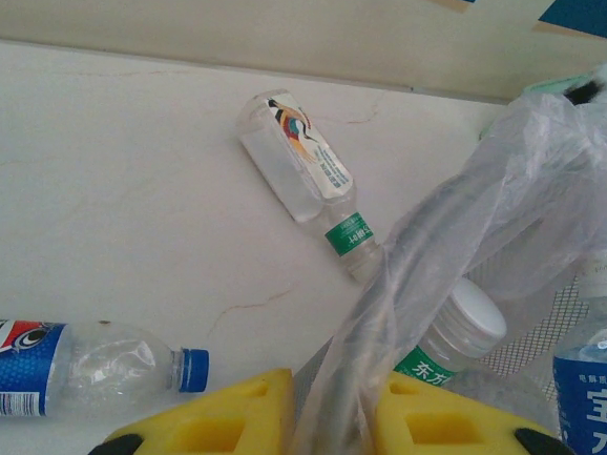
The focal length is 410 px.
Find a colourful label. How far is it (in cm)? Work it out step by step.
Position in the image: (321, 160)
Opposite edges: (275, 97), (343, 195)
Size in pixels = √((343 − 275)² + (195 − 97)²) = 119 px
Real size ≈ 11.6 cm
Distance from the camera = focal length × real size / size in pixels = 410 × 11.6 / 119 = 40.0 cm
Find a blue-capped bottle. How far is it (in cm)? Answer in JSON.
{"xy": [46, 368], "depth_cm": 24.3}
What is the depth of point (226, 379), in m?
0.332
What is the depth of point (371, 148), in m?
0.520
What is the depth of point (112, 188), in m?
0.369
